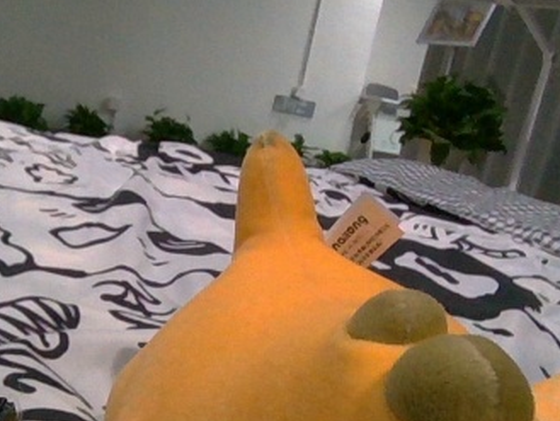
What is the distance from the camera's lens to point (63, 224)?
0.653 m

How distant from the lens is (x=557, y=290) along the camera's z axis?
0.858 meters

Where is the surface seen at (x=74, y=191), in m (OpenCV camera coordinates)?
(-0.245, -0.022, 0.795)

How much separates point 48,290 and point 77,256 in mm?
94

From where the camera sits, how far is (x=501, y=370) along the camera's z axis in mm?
101

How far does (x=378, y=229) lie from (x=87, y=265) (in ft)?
1.038

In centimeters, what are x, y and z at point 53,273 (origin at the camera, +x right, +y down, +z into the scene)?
(-17.5, 4.9, 51.2)

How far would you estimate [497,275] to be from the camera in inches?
33.85

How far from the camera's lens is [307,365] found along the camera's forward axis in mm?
136

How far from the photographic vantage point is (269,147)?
292mm

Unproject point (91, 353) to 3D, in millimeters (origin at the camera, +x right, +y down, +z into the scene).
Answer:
(-108, 82, 376)

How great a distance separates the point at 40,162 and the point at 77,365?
0.601 meters

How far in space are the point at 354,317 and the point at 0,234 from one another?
50.6 centimetres

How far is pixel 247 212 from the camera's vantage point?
27.6 centimetres

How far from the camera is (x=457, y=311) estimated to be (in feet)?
2.184

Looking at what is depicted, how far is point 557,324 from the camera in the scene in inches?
26.84
